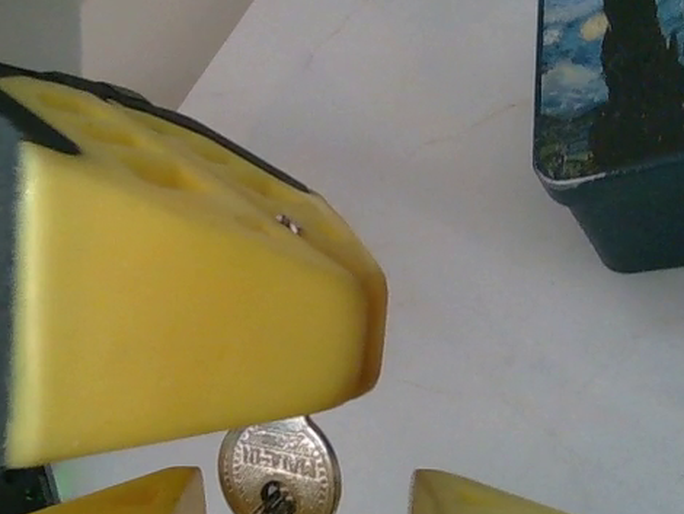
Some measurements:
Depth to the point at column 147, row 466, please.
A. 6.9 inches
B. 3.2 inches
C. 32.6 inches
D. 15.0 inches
D
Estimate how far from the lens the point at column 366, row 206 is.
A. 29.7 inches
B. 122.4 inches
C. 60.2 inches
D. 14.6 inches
D
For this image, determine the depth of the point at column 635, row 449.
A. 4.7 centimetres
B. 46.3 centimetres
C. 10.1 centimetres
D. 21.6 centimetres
D
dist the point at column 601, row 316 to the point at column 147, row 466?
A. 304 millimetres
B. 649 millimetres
A
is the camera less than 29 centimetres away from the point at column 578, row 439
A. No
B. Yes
B
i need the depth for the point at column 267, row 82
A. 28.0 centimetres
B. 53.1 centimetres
B
